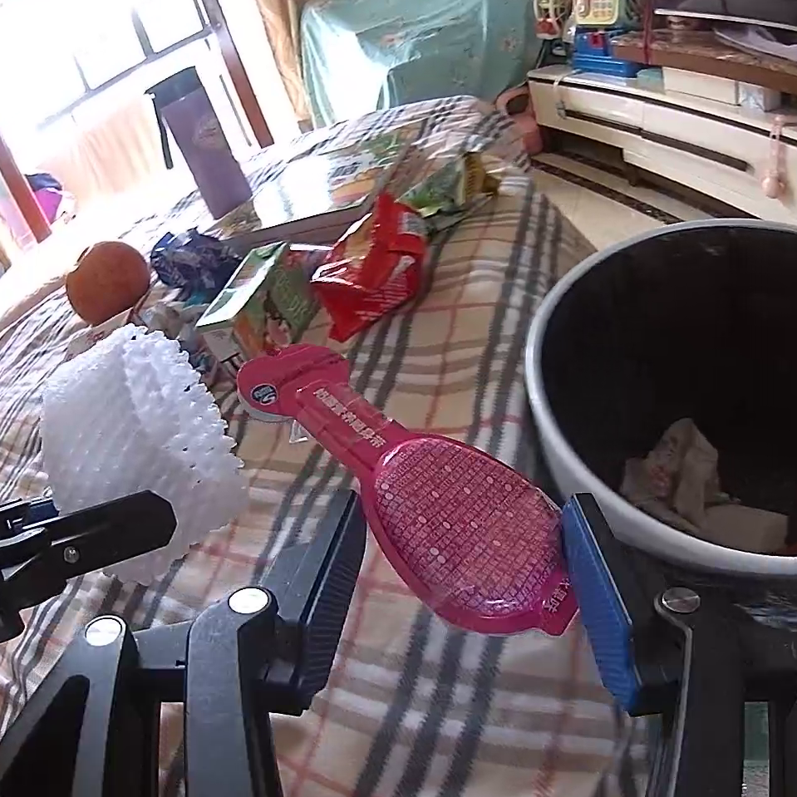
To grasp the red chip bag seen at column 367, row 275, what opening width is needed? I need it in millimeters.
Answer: 78mm
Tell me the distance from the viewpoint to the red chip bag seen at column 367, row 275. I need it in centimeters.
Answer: 25.7cm
